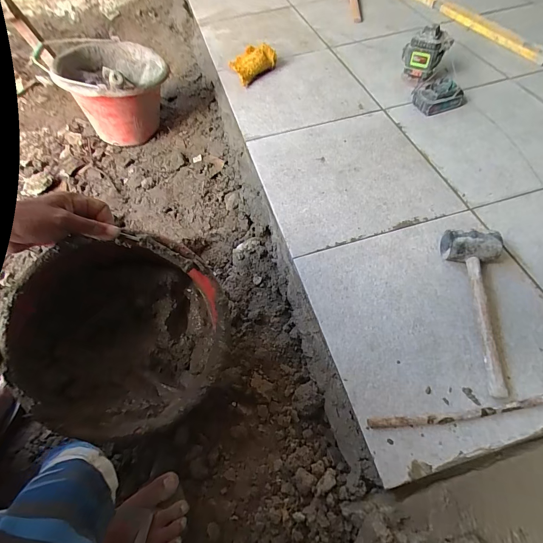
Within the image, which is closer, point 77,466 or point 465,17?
point 77,466

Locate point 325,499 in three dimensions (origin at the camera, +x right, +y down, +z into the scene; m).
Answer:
(0.078, 0.329, 0.456)

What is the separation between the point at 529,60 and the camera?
97.6 cm

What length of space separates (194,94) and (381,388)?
1.09 meters

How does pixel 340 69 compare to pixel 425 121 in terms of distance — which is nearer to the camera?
pixel 425 121

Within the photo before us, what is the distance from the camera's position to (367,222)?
676mm

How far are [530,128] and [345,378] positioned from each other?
0.82 meters

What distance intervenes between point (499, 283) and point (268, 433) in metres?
0.49

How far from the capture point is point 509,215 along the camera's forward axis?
66.8 cm

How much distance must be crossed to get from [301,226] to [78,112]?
1.02 m

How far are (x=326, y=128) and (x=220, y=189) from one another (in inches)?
13.10

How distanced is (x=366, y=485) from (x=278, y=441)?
0.473ft

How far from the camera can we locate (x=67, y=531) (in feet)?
0.60

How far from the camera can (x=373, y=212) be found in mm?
693

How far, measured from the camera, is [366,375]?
506mm

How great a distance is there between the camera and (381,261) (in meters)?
0.62

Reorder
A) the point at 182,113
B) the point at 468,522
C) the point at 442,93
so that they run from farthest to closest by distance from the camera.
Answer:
the point at 182,113 → the point at 442,93 → the point at 468,522

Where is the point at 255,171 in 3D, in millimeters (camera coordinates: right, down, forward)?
(-38, -247, 781)

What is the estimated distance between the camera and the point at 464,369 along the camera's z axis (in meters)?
0.50

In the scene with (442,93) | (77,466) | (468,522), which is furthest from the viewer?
(442,93)

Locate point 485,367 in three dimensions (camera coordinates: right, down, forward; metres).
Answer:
(0.333, 0.149, 0.491)

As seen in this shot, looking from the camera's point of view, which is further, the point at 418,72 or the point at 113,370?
the point at 418,72

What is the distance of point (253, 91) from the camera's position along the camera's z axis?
3.224ft
